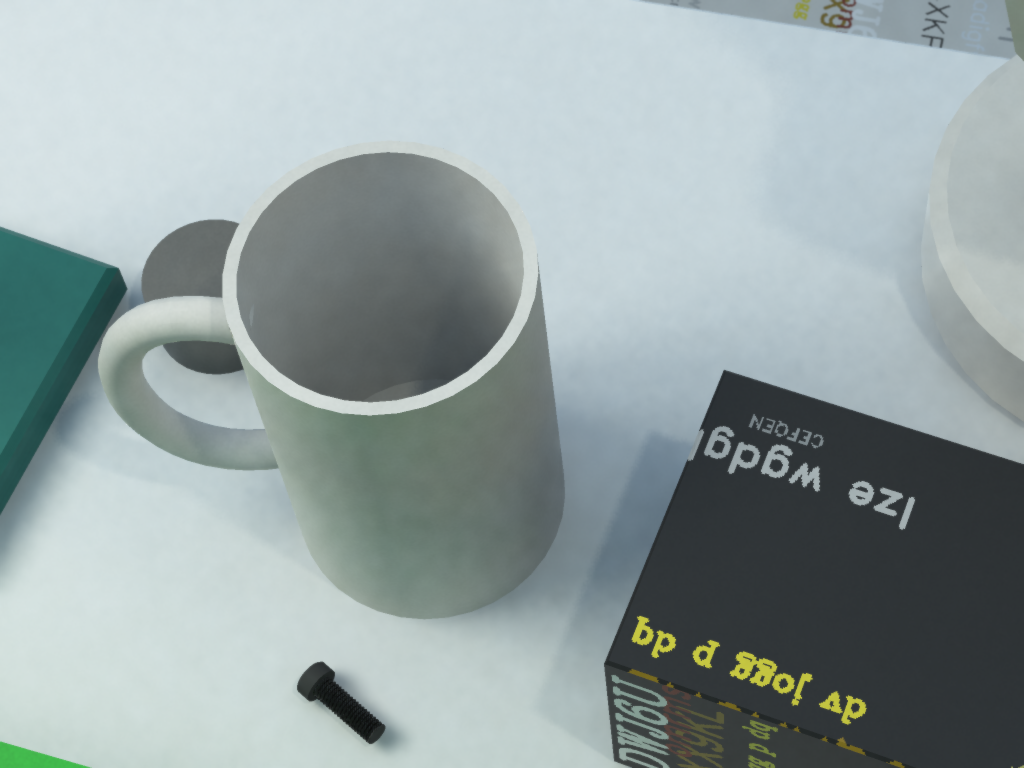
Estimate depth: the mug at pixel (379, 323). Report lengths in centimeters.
Close to 60.0 cm.
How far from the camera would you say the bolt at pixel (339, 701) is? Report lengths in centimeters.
That's 58.6 cm.
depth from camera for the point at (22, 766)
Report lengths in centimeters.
Its depth is about 51.2 cm.
